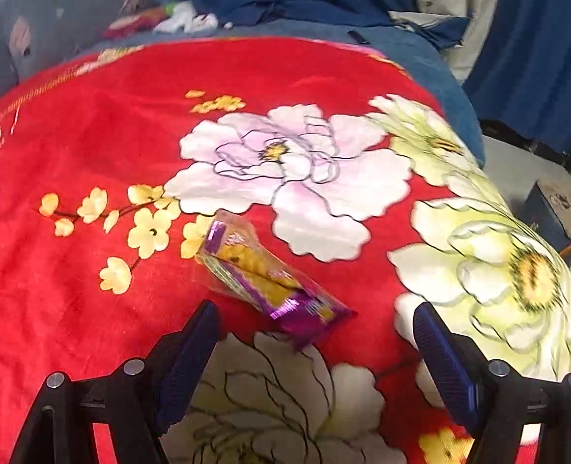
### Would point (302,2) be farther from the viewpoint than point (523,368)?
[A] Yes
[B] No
A

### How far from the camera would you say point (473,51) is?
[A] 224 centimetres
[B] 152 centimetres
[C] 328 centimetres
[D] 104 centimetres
D

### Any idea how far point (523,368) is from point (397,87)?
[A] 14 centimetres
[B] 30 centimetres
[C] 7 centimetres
B

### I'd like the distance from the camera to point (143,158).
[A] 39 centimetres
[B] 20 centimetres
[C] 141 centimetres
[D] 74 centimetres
B

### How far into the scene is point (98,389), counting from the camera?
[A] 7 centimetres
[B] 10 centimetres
A

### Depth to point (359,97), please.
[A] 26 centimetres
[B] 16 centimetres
A

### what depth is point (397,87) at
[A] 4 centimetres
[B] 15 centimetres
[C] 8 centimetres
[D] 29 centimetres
D

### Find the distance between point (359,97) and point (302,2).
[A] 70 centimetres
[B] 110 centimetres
B

